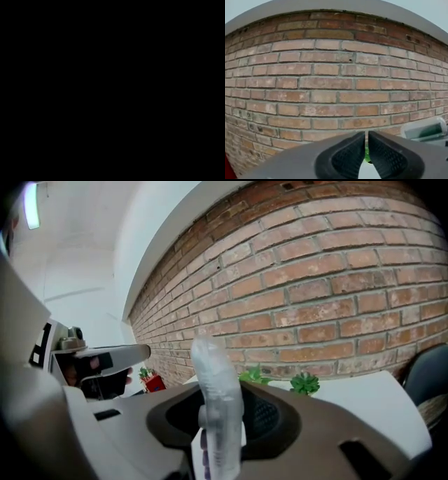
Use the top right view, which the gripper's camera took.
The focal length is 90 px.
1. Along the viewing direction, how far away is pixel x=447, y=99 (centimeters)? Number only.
31.2
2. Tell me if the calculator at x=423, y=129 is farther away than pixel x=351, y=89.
No
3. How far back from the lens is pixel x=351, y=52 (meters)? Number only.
0.377
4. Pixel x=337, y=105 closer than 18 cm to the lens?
No
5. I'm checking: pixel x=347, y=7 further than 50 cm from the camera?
No
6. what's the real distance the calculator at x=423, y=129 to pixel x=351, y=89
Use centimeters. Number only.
29.6
